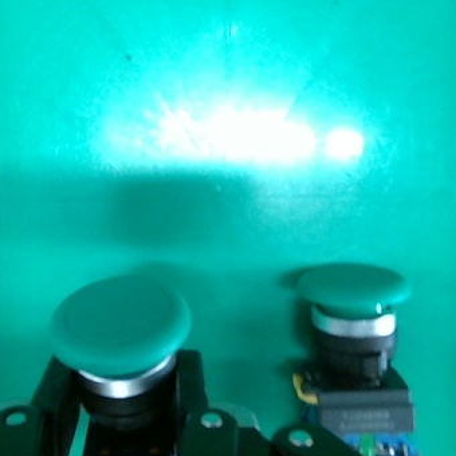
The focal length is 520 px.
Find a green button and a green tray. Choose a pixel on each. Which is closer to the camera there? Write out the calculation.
Green button: at (114, 329), depth ≈ 13.4 cm
Green tray: at (212, 83), depth ≈ 20.4 cm
Compare the depths: 13.4 < 20.4
Closer to the camera: green button
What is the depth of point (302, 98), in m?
0.203
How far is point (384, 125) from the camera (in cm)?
20.1
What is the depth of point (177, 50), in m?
0.204
